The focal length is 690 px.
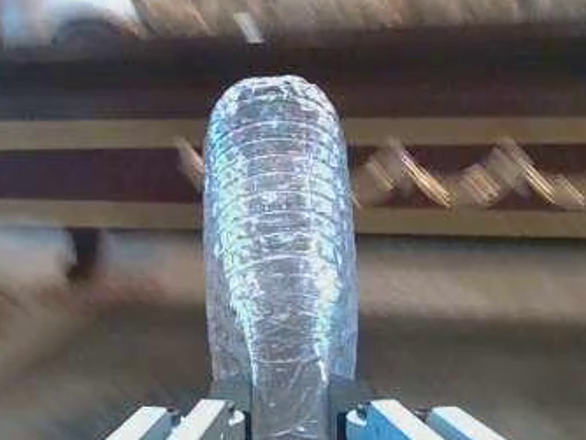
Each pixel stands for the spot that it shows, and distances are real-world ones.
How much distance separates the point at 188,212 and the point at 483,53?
0.343m

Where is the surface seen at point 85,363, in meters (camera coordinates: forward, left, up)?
(1.138, 0.352, -0.243)

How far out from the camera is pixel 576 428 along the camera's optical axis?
0.919 m

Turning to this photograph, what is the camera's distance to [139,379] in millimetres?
1075

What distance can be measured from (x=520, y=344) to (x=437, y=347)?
0.143 m

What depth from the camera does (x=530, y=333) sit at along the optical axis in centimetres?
125.2

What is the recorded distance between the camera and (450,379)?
106.9cm

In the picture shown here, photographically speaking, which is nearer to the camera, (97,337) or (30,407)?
(30,407)

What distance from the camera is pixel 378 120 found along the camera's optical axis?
693 mm

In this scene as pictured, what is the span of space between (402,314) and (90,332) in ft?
1.988

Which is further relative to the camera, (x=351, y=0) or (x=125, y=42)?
(x=351, y=0)

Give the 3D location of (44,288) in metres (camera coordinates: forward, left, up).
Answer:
(1.563, 0.577, -0.159)

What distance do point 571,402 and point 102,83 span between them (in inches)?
30.37

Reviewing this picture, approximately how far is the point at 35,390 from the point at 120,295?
0.471 metres

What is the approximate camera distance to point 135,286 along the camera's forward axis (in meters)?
1.573

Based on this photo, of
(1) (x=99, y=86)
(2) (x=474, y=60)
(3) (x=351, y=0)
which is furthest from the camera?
(3) (x=351, y=0)

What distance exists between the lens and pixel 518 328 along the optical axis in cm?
128.3

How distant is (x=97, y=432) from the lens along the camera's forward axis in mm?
916

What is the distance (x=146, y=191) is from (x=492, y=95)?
0.373m

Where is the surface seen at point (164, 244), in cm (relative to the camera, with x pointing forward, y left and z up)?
(195.6, 37.1, -7.1)

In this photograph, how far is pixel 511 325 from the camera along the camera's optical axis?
4.279 feet

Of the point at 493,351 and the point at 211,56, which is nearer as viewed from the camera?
the point at 211,56

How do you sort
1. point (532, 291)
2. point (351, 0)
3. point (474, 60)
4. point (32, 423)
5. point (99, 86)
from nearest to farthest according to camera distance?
point (474, 60) < point (99, 86) < point (32, 423) < point (532, 291) < point (351, 0)
